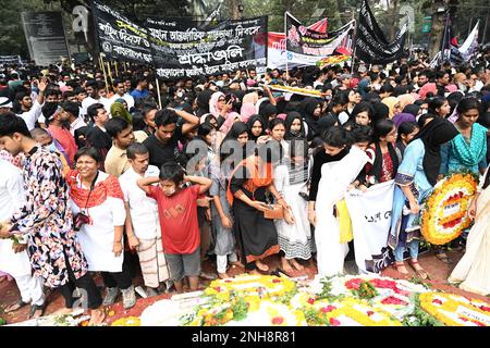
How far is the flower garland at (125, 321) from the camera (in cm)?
227.7
